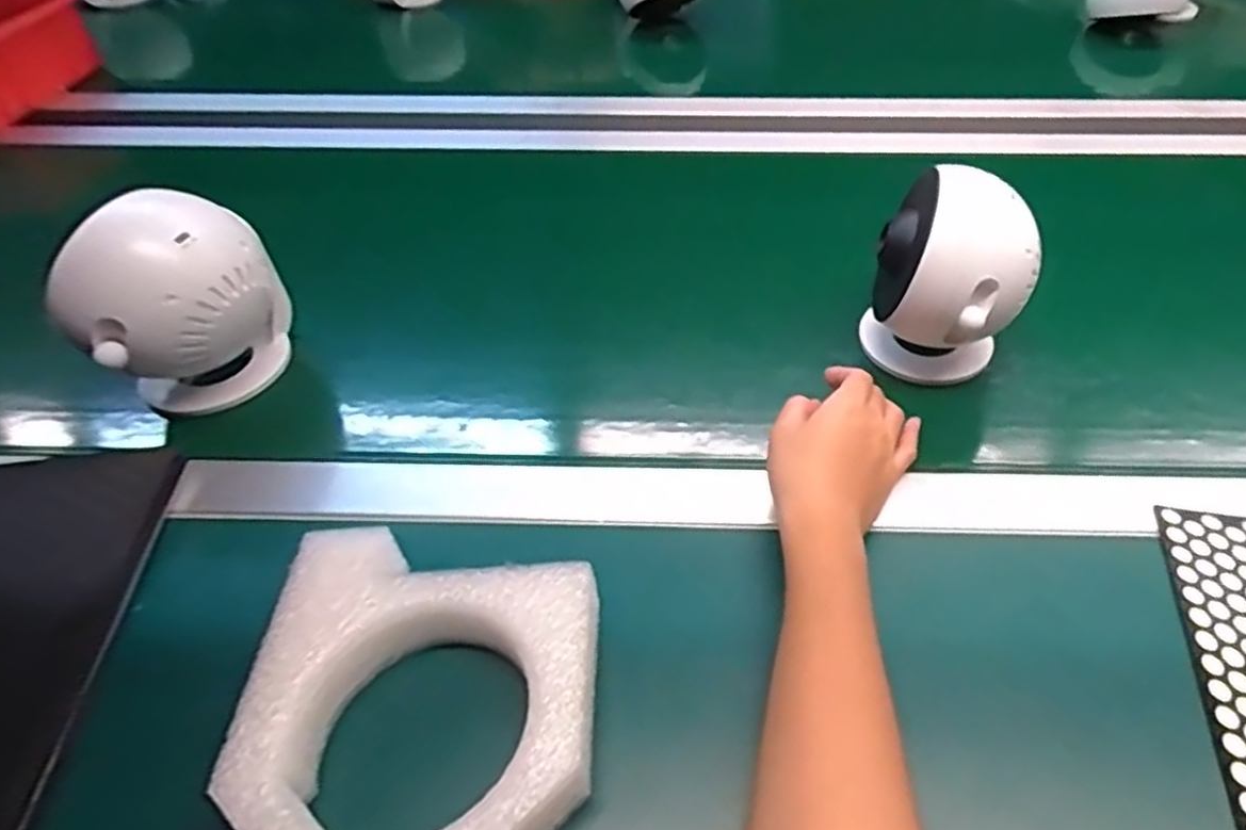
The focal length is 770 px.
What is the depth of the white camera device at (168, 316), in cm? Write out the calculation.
Edge pixels: (45, 303), (292, 303)
True size: about 15.6 cm
Size in the image = 292 - 45 = 247 px
Distance = focal length * true size / size in the image = 770 * 15.6 / 247 = 48.6 cm
